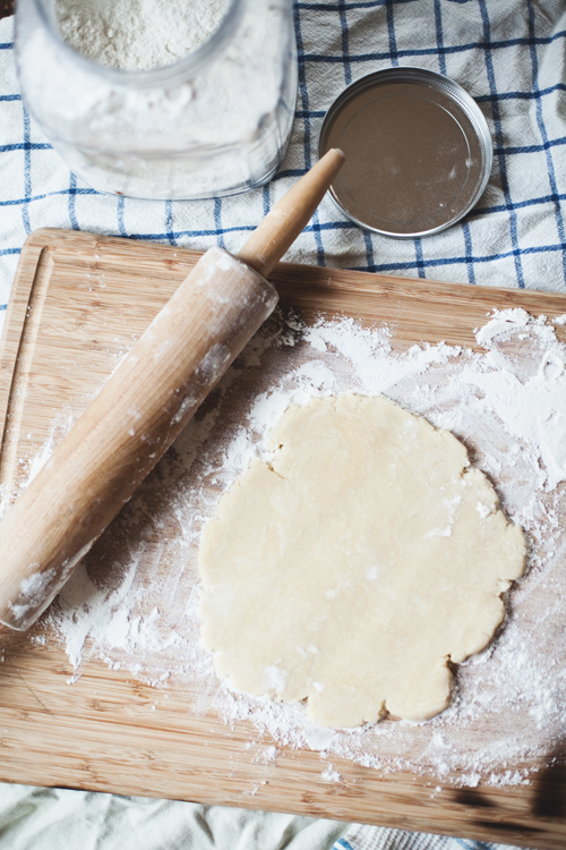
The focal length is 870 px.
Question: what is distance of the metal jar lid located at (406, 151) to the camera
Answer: Approximately 60.9 cm.

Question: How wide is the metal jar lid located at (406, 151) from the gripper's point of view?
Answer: Approximately 11.9 cm.

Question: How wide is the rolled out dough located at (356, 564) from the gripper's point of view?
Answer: Approximately 19.5 cm.

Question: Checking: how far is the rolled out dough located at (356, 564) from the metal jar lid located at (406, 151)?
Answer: Approximately 28.7 cm.

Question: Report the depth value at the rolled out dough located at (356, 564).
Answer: Approximately 54.7 cm.

